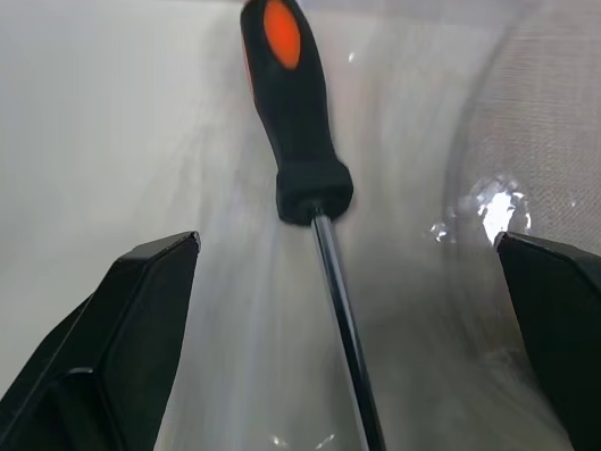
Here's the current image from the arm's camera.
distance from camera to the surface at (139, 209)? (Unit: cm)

~12.7 centimeters

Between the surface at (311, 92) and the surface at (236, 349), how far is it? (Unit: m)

~0.079 meters

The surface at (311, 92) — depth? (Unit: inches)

~5.4 inches

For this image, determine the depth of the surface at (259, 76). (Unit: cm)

~14.0 centimeters

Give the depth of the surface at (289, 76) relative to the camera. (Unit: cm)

~13.9 centimeters

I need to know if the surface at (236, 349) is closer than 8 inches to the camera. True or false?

true

